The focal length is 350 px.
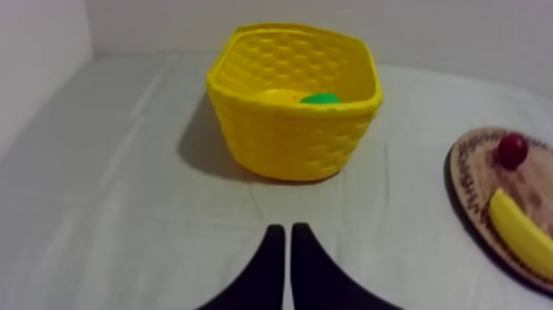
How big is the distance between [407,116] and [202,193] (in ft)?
1.186

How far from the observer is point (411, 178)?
1.408 ft

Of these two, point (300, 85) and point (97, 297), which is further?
point (300, 85)

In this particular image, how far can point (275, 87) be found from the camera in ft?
1.844

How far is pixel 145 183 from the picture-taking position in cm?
40.2

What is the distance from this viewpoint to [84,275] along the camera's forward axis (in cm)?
29.0

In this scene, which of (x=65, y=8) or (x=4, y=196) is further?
(x=65, y=8)

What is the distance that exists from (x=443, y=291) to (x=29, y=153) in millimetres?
582

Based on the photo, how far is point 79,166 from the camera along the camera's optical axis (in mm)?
419

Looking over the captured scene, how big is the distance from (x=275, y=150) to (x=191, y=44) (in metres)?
0.412

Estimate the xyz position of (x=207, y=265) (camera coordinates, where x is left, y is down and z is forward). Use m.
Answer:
(0.067, 0.106, 0.317)

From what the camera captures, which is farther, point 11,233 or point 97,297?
point 11,233

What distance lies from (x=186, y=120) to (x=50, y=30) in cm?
34.1

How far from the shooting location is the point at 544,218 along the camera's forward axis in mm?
370

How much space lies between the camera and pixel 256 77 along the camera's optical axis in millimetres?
540

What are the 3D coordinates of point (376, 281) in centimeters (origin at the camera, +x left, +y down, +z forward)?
(-9.6, 12.3, 30.8)

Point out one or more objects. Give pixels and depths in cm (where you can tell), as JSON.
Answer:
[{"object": "yellow basket", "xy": [292, 143], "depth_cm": 36.3}, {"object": "pear", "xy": [321, 99]}]

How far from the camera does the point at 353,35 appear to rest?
658 mm
